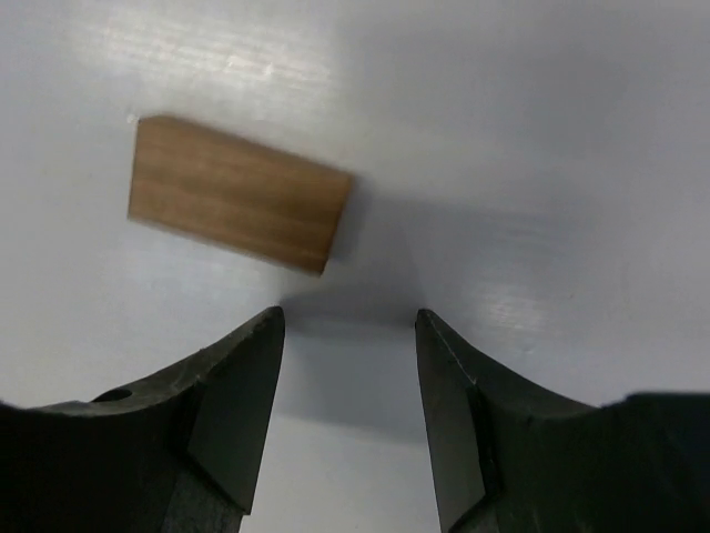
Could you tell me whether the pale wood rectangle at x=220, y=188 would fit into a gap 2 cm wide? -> No
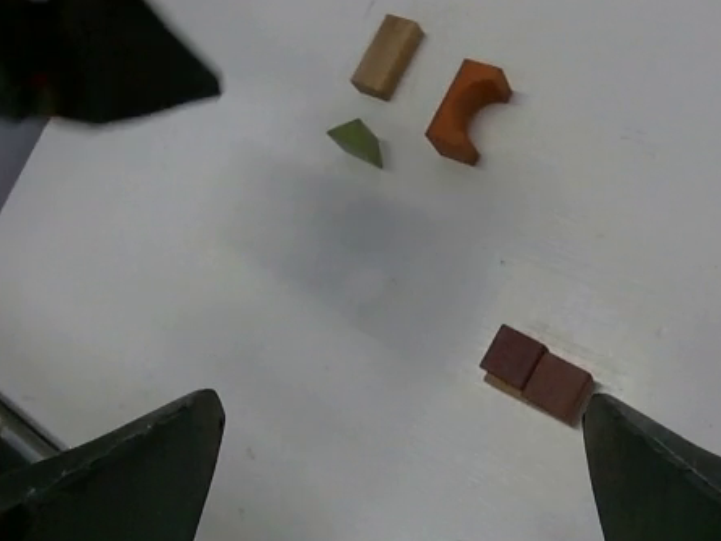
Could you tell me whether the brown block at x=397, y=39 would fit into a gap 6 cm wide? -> Yes
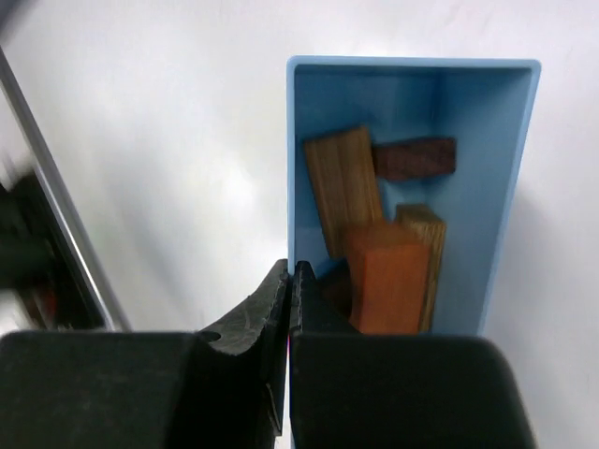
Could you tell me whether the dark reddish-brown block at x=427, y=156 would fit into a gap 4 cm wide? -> Yes
